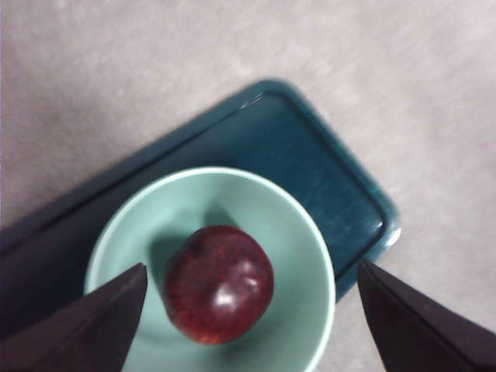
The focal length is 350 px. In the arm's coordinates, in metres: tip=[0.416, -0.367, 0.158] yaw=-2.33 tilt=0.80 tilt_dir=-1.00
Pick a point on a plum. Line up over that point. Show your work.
Plum: pixel (218, 284)
Spot straight below the gripper: (228, 291)
Error right in the picture ≈ -0.005 m
Error up in the picture ≈ 0.004 m
Picture right, in the arm's axes = (cos(yaw), sin(yaw)) = (cos(-2.33), sin(-2.33)) = (-0.688, -0.725)
Picture up, in the arm's axes = (-sin(yaw), cos(yaw)) = (0.725, -0.688)
Move = error right · picture right + error up · picture up = -0.005 · (-0.688, -0.725) + 0.004 · (0.725, -0.688) = (0.006, 0.001) m
New position = tip + move = (0.416, -0.367) + (0.006, 0.001) = (0.422, -0.366) m
Distance to move = √(0.006² + 0.001²) = 0.006 m
Lined up to begin with (within 0.02 m)? 0.006 < 0.02, so yes
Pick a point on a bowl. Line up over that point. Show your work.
Bowl: pixel (297, 232)
Spot straight below the gripper: (228, 291)
Error right in the picture ≈ 0.042 m
Error up in the picture ≈ 0.036 m
Picture right, in the arm's axes = (cos(yaw), sin(yaw)) = (cos(-2.33), sin(-2.33)) = (-0.688, -0.725)
Picture up, in the arm's axes = (-sin(yaw), cos(yaw)) = (0.725, -0.688)
Move = error right · picture right + error up · picture up = 0.042 · (-0.688, -0.725) + 0.036 · (0.725, -0.688) = (-0.003, -0.055) m
New position = tip + move = (0.416, -0.367) + (-0.003, -0.055) = (0.413, -0.422) m
Distance to move = √((-0.003)² + (-0.055)²) = 0.055 m
Lined up to begin with (within 0.02 m)? 0.055 ≥ 0.02, so no
